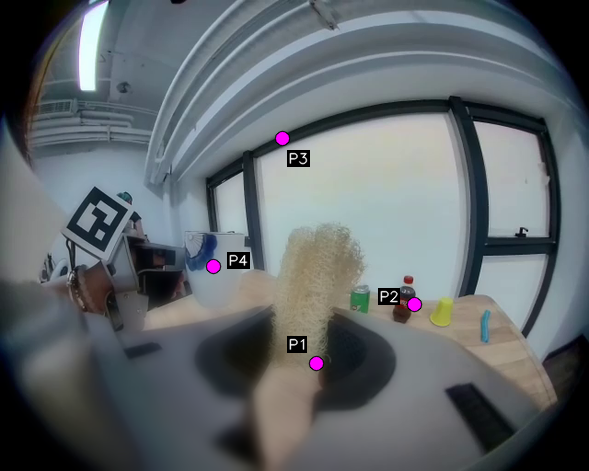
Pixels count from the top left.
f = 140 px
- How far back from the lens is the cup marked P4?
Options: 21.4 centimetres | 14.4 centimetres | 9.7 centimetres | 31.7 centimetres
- 14.4 centimetres
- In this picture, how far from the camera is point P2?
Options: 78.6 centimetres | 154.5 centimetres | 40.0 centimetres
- 40.0 centimetres
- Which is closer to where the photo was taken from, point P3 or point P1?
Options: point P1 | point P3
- point P1
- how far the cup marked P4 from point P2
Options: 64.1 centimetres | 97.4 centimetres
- 64.1 centimetres
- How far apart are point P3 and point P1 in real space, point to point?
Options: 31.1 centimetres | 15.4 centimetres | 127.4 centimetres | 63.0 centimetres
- 127.4 centimetres
